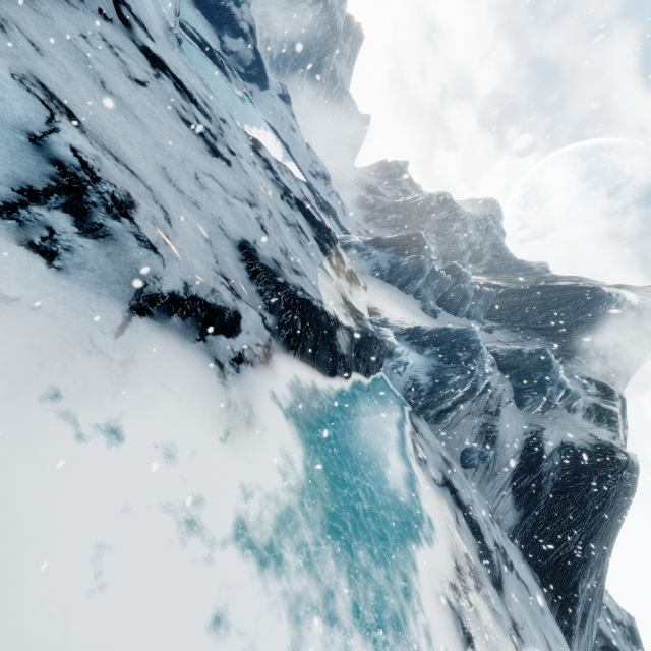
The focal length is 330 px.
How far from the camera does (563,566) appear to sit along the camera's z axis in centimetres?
2177

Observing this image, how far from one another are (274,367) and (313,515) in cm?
341

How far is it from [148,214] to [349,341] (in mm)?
9112

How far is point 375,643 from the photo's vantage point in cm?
626

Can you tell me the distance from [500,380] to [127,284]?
2728 centimetres

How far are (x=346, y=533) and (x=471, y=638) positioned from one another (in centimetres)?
543

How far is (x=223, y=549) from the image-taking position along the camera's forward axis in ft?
15.3

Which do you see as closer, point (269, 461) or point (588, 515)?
point (269, 461)

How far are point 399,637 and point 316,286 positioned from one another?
465 inches

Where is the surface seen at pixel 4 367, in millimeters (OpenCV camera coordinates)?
(-3482, 458, 3531)

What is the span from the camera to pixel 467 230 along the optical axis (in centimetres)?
7588

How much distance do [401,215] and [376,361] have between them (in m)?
66.7

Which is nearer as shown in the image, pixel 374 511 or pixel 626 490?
pixel 374 511

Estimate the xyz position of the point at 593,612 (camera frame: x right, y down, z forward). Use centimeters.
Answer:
(1899, 2036, 2306)

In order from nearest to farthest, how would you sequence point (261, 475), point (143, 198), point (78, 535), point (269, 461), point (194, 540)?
point (78, 535) → point (194, 540) → point (261, 475) → point (269, 461) → point (143, 198)

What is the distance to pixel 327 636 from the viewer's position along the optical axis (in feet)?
17.6

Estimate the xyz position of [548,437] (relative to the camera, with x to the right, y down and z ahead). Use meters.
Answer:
(16.84, 8.48, 24.55)

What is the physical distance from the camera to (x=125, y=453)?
165 inches

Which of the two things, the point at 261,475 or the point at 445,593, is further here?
the point at 445,593

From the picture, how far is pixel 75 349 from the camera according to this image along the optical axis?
4219mm

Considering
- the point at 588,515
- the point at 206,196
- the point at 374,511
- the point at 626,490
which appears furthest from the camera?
the point at 626,490

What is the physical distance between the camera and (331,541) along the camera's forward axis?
6.84m

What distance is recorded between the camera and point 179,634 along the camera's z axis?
3668 mm
